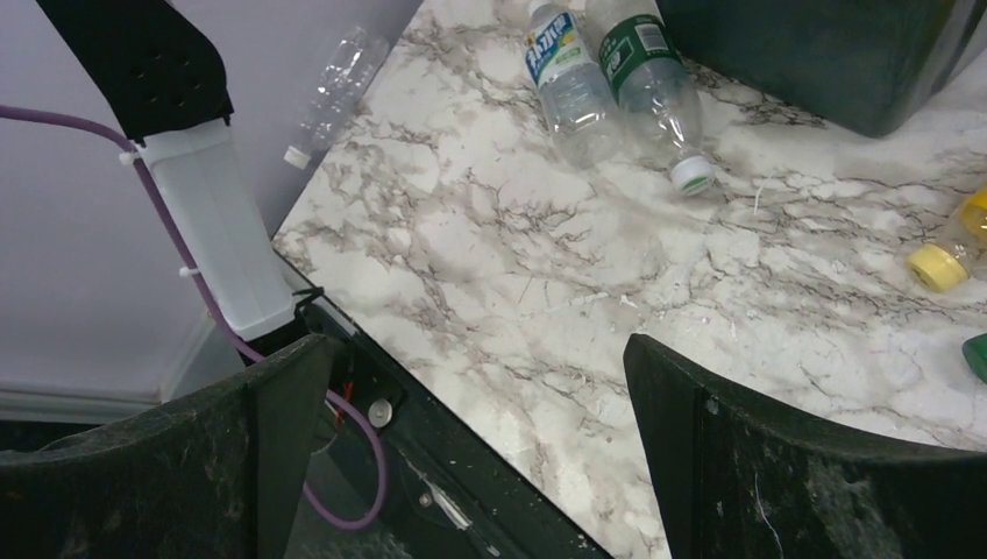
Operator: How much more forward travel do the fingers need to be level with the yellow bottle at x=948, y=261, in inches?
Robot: 4.9 in.
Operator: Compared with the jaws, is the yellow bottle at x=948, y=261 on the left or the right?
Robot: Right.
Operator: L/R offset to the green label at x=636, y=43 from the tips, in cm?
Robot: Right: 13.2 cm.
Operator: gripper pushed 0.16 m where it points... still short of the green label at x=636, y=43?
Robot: Yes.
